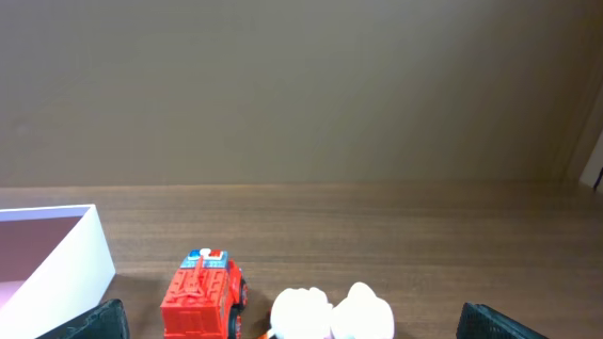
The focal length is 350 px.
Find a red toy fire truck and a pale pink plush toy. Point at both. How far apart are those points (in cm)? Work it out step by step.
Red toy fire truck: pixel (206, 296), depth: about 27.5 cm
Pale pink plush toy: pixel (313, 325), depth: about 29.0 cm
Difference in the image plane: about 9.0 cm
Depth difference = 29.0 - 27.5 = 1.5 cm
Distance = sqrt(difference in the image plane^2 + depth difference^2) = sqrt(9.0^2 + 1.5^2) = 9.1 cm
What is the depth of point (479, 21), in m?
0.54
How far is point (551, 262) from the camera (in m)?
0.42
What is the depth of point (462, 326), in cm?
9.5
